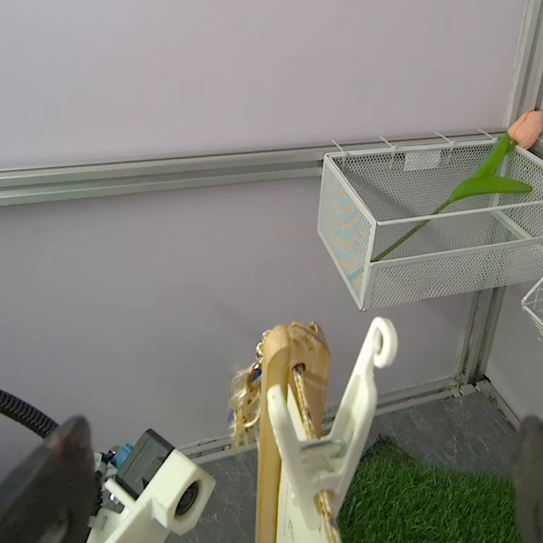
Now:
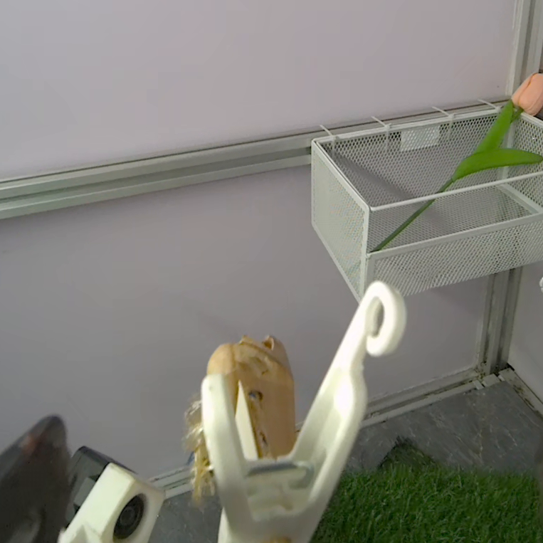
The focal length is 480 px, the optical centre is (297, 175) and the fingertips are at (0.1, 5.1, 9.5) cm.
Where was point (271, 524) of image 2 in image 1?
[320, 482]
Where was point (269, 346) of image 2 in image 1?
[314, 329]
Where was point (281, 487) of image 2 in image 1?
[324, 457]
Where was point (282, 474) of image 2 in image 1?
[324, 448]
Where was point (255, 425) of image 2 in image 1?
[300, 401]
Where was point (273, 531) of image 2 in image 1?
[322, 485]
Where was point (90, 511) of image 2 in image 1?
[157, 488]
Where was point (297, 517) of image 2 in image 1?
[338, 477]
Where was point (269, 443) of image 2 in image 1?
[310, 417]
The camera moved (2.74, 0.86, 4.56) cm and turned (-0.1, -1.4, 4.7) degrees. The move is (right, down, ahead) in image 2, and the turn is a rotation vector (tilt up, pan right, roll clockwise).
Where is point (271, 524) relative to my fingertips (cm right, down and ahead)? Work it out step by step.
Match in image 1: (320, 482)
Lens distortion: small
With the camera's turn undone = (320, 482) rotated by (0.1, 1.4, -4.7) degrees = (357, 478)
Disparity in x = 357 - 271 = 86 px
Pixels from centre = 357 - 297 = 60 px
Depth = (focal length × move right - pixels from centre × move ahead) / disparity = (480 × 2.74 - 60 × 4.56) / 86 = (1315.2 - 273.6) / 86 = 1041.6 / 86 = 12.1 cm
Right of the camera ≈ -0.7 cm
Down from the camera ≈ 8.2 cm
From the fingertips = (right, down, depth) - fingertips = (-0.7, 8.2, 12.1) - (0.1, 5.1, 9.5) = (-0.8, 3.1, 2.6) cm
Between the fingers? no
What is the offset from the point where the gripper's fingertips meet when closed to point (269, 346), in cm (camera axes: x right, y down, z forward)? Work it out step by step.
Match in image 1: (314, 329)
Lens distortion: small
With the camera's turn undone = (314, 329) rotated by (0.1, 1.4, -4.7) degrees = (338, 326)
Disparity in x = 338 - 269 = 69 px
Pixels from centre = 338 - 297 = 41 px
Depth = (focal length × move right - pixels from centre × move ahead) / disparity = (480 × 2.74 - 41 × 4.56) / 69 = (1315.2 - 186.96) / 69 = 1128.24 / 69 = 16.4 cm
Right of the camera ≈ -1.0 cm
Down from the camera ≈ 5.5 cm
From the fingertips = (right, down, depth) - fingertips = (-1.0, 5.5, 16.4) - (0.1, 5.1, 9.5) = (-1.1, 0.4, 6.9) cm
Between the fingers? no
